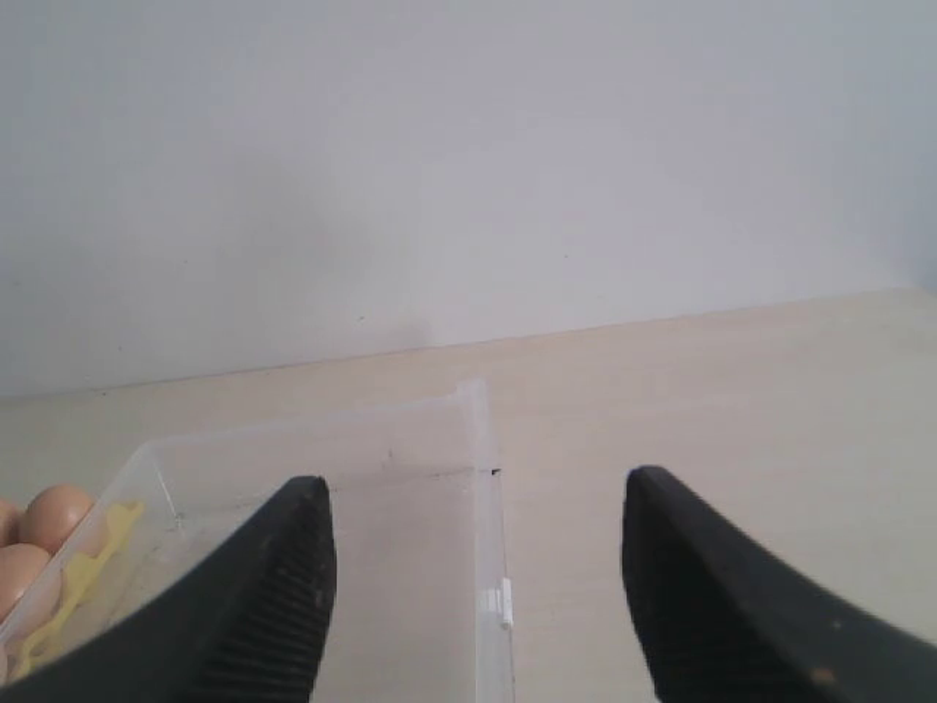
side offset from the jaws to the egg located at 56,511 - left: 23.2 cm
sensor-to-egg located at 56,511 distance - 41.5 cm
